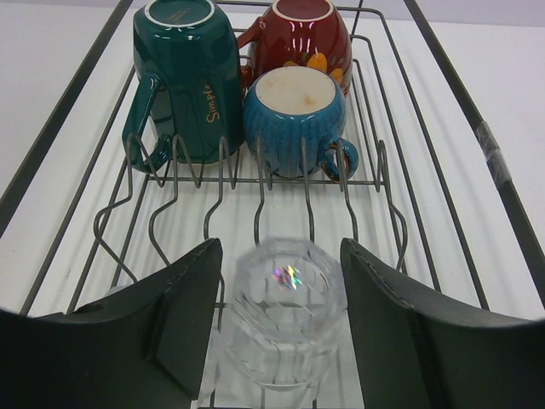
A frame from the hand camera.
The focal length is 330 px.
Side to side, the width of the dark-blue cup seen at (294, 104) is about 8 cm.
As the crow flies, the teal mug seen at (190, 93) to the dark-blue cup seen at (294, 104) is 7 cm.
